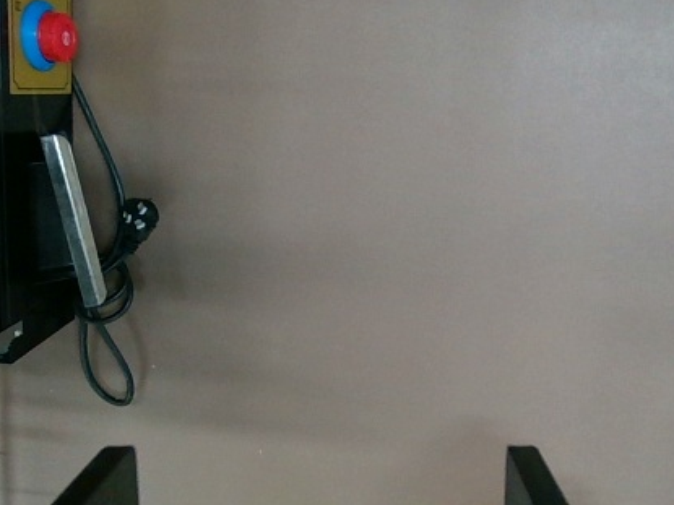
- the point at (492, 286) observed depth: 0.612 m
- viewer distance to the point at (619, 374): 0.622 m
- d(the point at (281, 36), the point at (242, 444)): 0.418 m
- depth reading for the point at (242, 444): 0.685 m
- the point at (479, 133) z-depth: 0.577 m
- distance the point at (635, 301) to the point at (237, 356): 0.404 m
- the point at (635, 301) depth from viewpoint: 0.601 m
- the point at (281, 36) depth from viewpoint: 0.575 m
